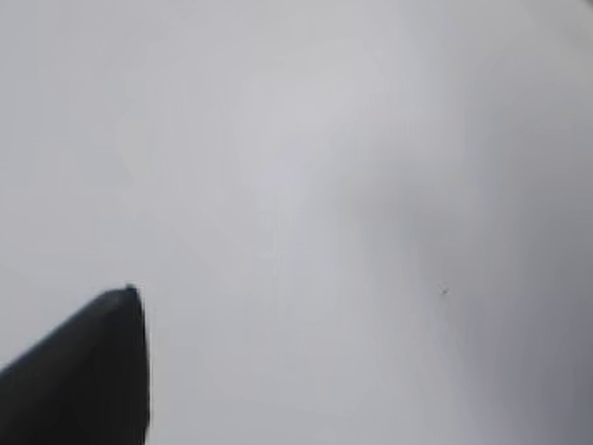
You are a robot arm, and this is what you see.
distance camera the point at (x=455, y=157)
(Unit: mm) 358 millimetres
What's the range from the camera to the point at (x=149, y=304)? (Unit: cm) 38.8 centimetres
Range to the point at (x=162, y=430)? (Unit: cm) 39.2 centimetres
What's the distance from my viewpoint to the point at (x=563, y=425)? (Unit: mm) 362 millimetres
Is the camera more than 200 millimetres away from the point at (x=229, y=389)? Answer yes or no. yes
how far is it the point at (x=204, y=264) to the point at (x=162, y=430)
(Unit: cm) 7.8 centimetres
